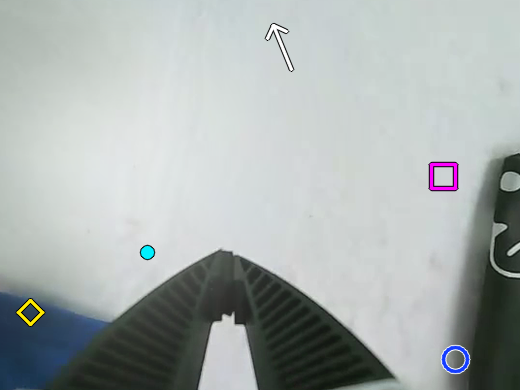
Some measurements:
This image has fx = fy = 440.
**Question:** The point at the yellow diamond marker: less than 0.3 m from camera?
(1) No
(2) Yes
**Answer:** (2) Yes

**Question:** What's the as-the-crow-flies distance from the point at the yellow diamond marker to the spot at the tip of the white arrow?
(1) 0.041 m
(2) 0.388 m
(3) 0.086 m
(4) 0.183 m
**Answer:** (4) 0.183 m

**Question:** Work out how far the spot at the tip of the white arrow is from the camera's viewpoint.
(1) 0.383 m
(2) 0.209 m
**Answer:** (2) 0.209 m

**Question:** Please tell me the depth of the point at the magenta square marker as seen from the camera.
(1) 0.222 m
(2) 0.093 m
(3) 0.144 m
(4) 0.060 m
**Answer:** (1) 0.222 m

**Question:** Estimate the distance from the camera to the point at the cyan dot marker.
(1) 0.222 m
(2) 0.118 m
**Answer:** (1) 0.222 m

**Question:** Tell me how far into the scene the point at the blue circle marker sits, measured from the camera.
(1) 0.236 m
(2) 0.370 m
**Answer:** (1) 0.236 m

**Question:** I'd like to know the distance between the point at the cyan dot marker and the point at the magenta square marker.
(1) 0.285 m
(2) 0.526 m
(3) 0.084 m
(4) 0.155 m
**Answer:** (4) 0.155 m

